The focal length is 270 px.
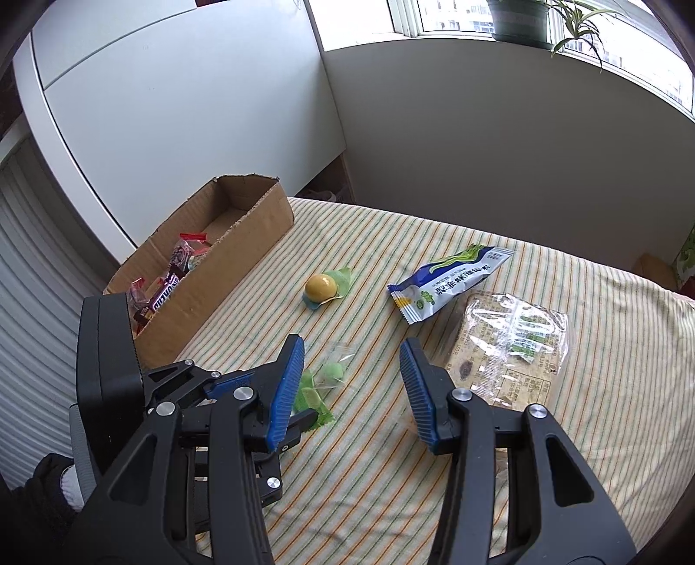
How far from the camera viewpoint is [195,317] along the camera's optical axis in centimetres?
24.4

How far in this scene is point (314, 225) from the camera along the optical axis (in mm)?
316

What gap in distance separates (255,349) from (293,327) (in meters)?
0.041

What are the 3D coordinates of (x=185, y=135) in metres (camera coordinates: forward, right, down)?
(0.354, -0.282, -0.241)

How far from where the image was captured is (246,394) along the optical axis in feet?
0.240

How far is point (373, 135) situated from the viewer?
0.671 meters

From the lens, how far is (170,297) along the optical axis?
0.682ft

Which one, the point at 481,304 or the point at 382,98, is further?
the point at 382,98

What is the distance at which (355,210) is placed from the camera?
1.049 ft

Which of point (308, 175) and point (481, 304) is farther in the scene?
point (308, 175)

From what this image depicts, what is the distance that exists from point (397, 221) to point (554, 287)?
18.0 cm

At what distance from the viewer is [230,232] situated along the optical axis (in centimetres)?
24.7

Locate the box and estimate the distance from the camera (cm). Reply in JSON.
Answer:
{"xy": [243, 257], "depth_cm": 27.6}

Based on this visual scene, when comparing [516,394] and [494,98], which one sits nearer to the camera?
[516,394]

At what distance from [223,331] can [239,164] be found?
372 millimetres

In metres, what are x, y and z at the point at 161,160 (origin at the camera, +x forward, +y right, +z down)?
(0.333, -0.310, -0.190)

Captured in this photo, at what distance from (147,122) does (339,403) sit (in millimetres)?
472

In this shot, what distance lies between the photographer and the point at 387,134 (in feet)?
2.122

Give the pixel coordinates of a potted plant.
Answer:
(521, 17)
